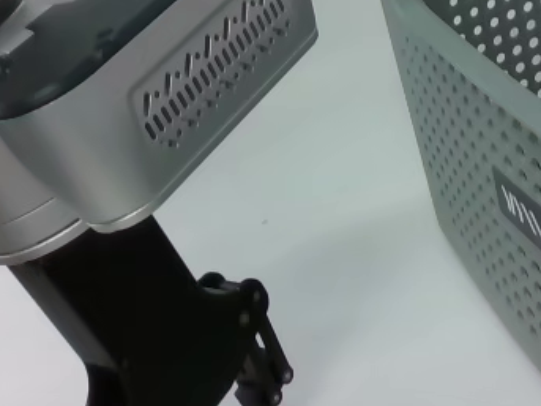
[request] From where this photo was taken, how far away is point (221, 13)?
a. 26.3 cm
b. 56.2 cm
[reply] a.
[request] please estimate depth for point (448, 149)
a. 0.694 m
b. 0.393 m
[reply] b.
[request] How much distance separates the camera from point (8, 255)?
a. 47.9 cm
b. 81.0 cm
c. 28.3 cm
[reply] c.
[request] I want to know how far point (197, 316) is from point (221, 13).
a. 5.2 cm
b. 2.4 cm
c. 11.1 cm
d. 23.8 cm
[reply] c.
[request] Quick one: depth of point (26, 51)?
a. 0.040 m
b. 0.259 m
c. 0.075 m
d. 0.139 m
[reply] b.
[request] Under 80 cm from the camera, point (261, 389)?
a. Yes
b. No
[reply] a.
